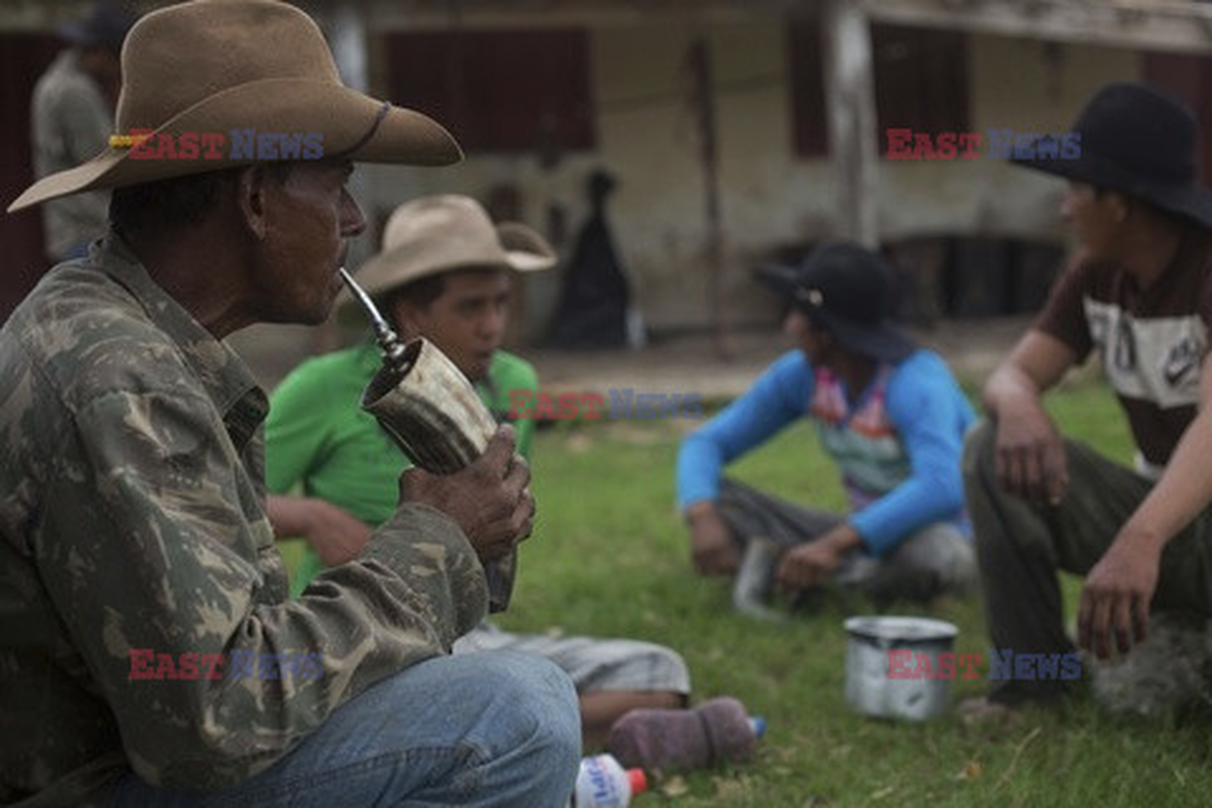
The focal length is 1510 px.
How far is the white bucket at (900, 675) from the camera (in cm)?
415.6
